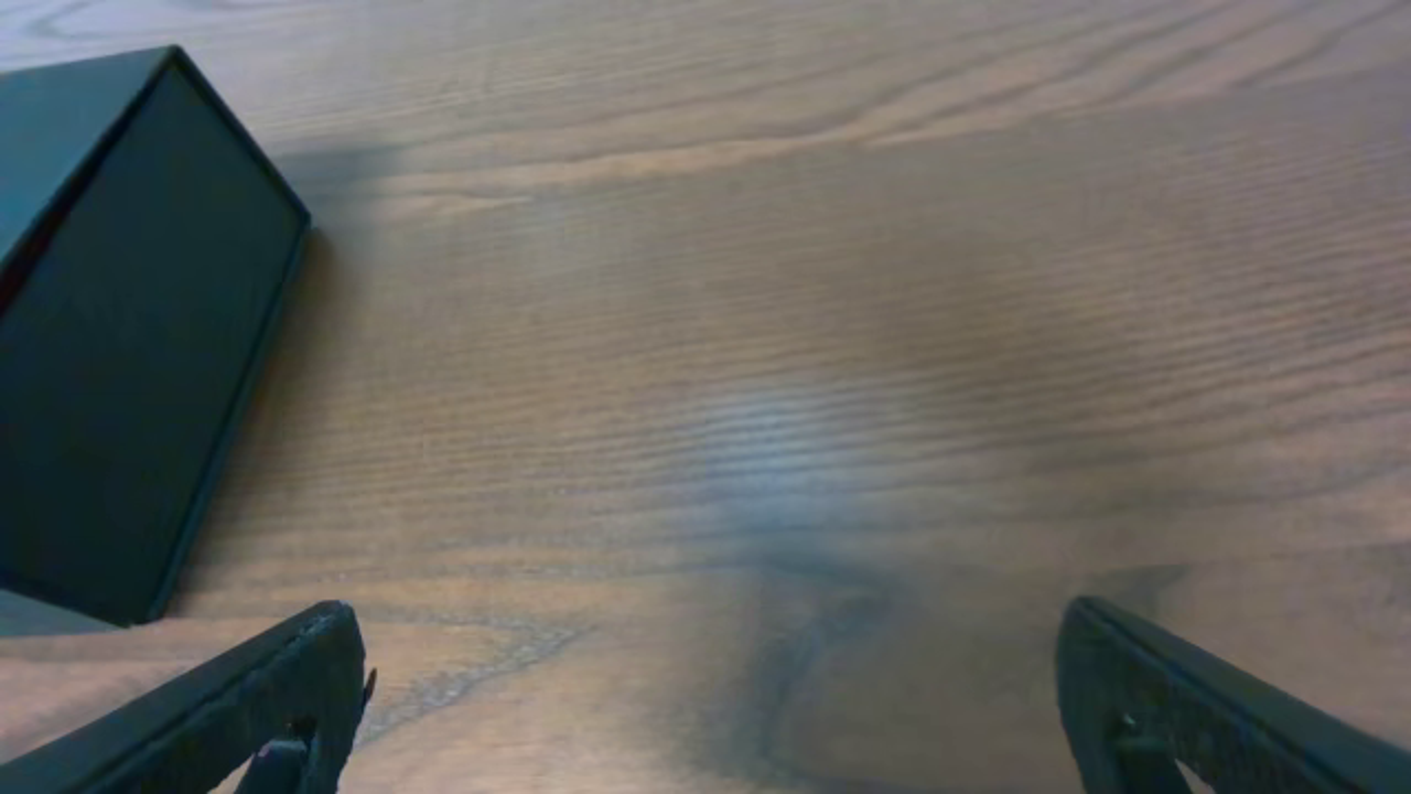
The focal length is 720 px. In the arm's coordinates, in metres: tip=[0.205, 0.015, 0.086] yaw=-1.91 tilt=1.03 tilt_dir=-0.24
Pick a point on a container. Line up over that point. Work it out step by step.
Container: pixel (111, 331)
Going straight down, the gripper lands at: (762, 759)
Error right in the image ≈ -0.185 m
Error up in the image ≈ 0.109 m
Image right, in the arm's axes = (cos(yaw), sin(yaw)) = (cos(-1.91), sin(-1.91)) = (-0.333, -0.943)
Image up, in the arm's axes = (-sin(yaw), cos(yaw)) = (0.943, -0.333)
Move = error right × image right + error up × image up = -0.185 × (-0.333, -0.943) + 0.109 × (0.943, -0.333) = (0.164, 0.138) m
New position = tip + move = (0.205, 0.015) + (0.164, 0.138) = (0.369, 0.153) m
Length of the move = √(0.164² + 0.138²) = 0.214 m
Lined up already (within 0.02 m)? 0.214 ≥ 0.02, so no
